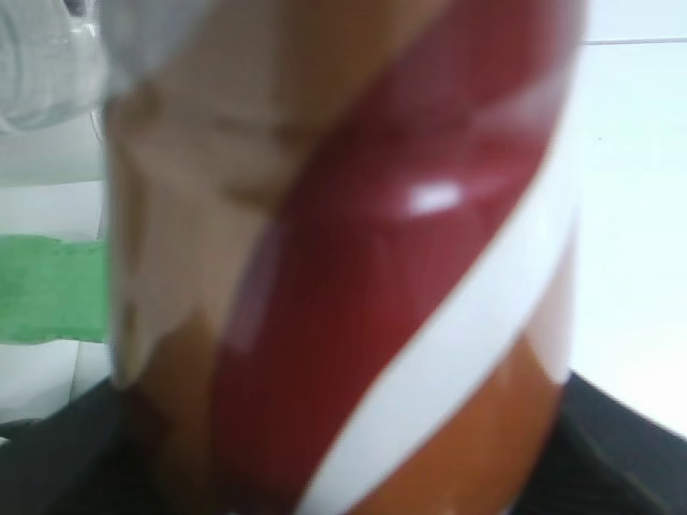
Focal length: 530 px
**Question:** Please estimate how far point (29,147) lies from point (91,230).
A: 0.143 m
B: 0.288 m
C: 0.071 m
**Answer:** A: 0.143 m

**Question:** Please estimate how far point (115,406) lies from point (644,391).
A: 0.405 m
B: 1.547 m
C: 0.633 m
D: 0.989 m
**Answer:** A: 0.405 m

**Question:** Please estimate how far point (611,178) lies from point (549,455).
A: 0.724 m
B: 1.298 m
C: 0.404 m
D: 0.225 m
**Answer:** C: 0.404 m

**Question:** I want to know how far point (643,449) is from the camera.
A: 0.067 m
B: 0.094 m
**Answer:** A: 0.067 m

